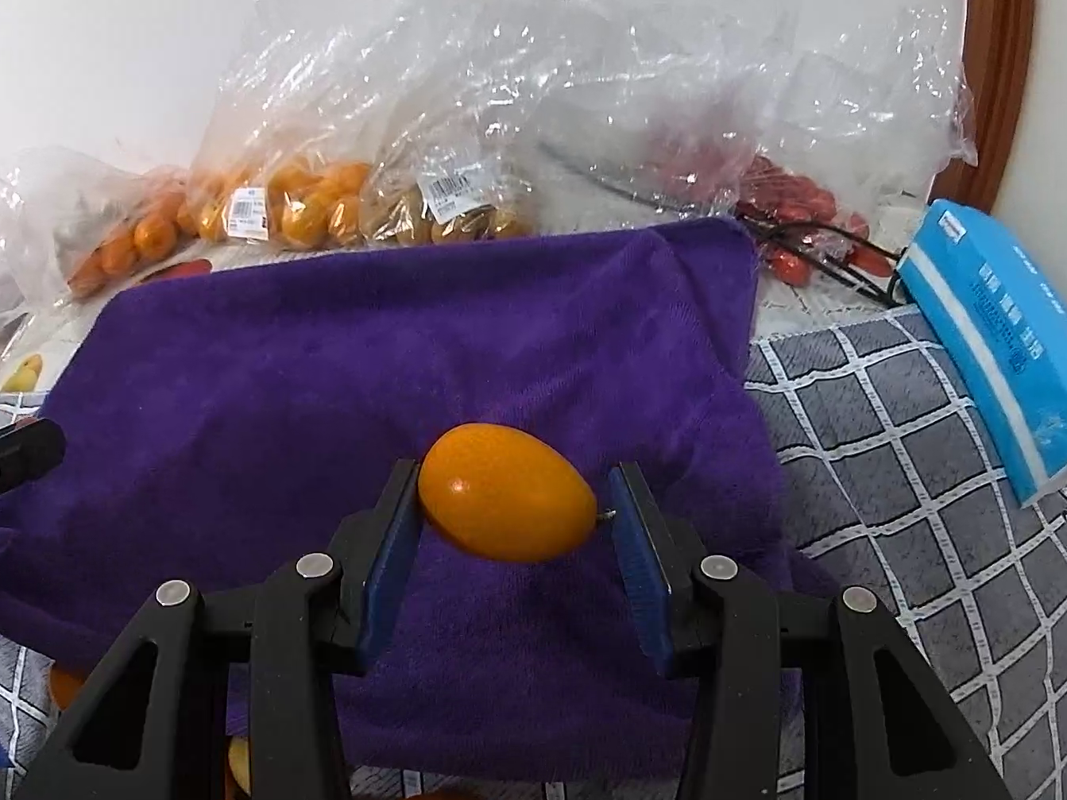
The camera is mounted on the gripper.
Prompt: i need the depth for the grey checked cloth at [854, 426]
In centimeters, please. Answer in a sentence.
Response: From the viewpoint of this photo, the grey checked cloth at [854, 426] is 17.3 centimeters away.

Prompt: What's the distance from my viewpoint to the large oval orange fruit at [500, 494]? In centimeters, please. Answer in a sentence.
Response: Along the camera's viewing axis, the large oval orange fruit at [500, 494] is 10.0 centimeters out.

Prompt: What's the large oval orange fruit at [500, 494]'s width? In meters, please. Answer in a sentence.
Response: The true width of the large oval orange fruit at [500, 494] is 0.040 meters.

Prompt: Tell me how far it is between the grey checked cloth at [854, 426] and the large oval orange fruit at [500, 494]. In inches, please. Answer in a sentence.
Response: The distance from the grey checked cloth at [854, 426] to the large oval orange fruit at [500, 494] is 6.5 inches.

